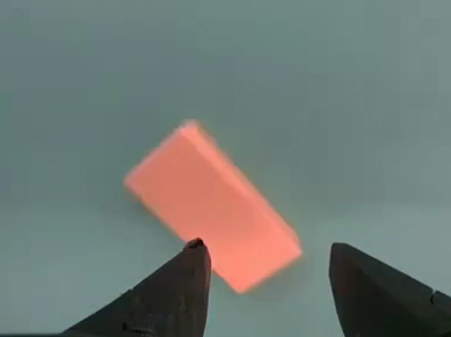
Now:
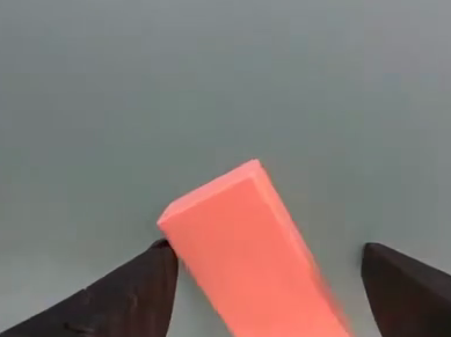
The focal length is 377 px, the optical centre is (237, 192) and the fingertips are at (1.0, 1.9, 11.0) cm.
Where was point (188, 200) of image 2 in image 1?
[144, 163]
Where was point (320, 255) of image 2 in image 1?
[261, 185]
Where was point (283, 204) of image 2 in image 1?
[222, 151]
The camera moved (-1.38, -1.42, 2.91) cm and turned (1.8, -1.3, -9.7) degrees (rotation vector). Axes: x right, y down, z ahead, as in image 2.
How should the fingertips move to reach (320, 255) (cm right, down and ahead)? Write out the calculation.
Same point in image 1: (261, 185)
Lens distortion: small
Without the rotation = (261, 185) rotated by (-1.8, 1.3, 9.7) degrees = (269, 202)
Shift in y = 202 - 255 = -53 px
Pixels from centre = 202 - 192 = 10 px
Depth = (focal length * move down - pixels from centre * move ahead) / shift = (377 * (-1.42) - 10 * 2.91) / (-53) = (-535.34 - 29.1) / (-53) = -564.44 / (-53) = 10.6 cm
Right of the camera = (x - centre x) * depth / focal length = (320 - 237) * 10.6 / 377 = 2.3 cm
Down from the camera = (y - centre y) * depth / focal length = (255 - 192) * 10.6 / 377 = 1.8 cm
From the fingertips = (right, down, depth) - fingertips = (2.3, 1.8, 10.6) - (1.0, 1.9, 11.0) = (1.3, -0.1, -0.4) cm
Between the fingers? yes
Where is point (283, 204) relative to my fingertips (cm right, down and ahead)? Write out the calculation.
Same point in image 1: (222, 151)
Lens distortion: small
Without the rotation = (222, 151) rotated by (-1.8, 1.3, 9.7) degrees = (237, 162)
Shift in x = 237 - 283 = -46 px
Pixels from centre = 237 - 237 = 0 px
Depth = (focal length * move right - pixels from centre * move ahead) / shift = (377 * (-1.38) - 0 * 2.91) / (-46) = (-520.26 - 0) / (-46) = -520.26 / (-46) = 11.3 cm
Right of the camera = (x - centre x) * depth / focal length = (283 - 237) * 11.3 / 377 = 1.4 cm
Down from the camera = (y - centre y) * depth / focal length = (204 - 192) * 11.3 / 377 = 0.4 cm
From the fingertips = (right, down, depth) - fingertips = (1.4, 0.4, 11.3) - (1.0, 1.9, 11.0) = (0.4, -1.5, 0.3) cm
Between the fingers? maybe
